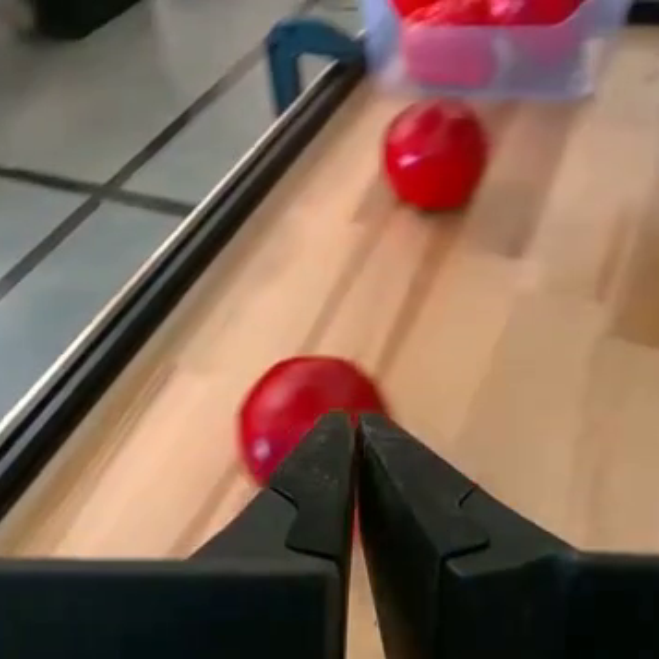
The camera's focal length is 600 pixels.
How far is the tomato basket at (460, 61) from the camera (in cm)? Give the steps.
True span: about 18.5 cm
Opposite edges: (366, 49), (608, 49)
Span in the image = 608 - 366 = 242 px
Distance from the camera = focal length * true span / span in the image = 600 * 18.5 / 242 = 45.9 cm
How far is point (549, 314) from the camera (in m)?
0.319
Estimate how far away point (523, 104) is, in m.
0.462
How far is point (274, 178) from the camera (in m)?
0.436
